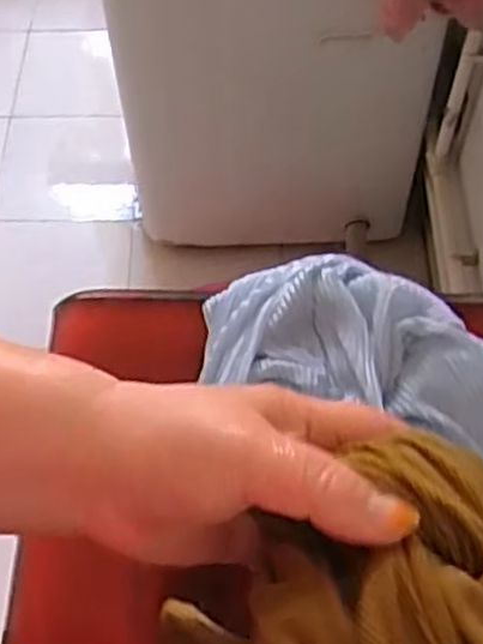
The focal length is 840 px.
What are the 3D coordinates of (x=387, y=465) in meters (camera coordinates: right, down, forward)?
(0.050, 0.049, 0.299)

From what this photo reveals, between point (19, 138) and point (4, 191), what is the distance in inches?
4.87

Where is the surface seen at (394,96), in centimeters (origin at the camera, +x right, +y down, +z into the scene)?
(24.6, -36.3, 133.7)

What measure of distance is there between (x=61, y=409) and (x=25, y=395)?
0.01 m

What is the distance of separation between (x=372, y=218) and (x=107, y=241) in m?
0.55

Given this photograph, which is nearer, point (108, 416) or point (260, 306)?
point (108, 416)

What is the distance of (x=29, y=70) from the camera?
79.23 inches

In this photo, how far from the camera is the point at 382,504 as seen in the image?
0.29m

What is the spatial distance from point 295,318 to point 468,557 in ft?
1.13

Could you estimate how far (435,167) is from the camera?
136.3cm

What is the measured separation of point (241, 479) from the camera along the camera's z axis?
0.966ft

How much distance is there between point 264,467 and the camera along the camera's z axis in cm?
29.1

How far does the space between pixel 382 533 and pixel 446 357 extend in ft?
1.06

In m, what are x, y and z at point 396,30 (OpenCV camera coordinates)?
(0.193, -0.365, 1.034)

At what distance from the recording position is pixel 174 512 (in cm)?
30.9

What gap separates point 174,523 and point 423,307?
1.106ft

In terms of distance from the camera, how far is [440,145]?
1.32 meters

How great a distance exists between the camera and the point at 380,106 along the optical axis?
4.501ft

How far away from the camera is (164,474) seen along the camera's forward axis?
30.1cm
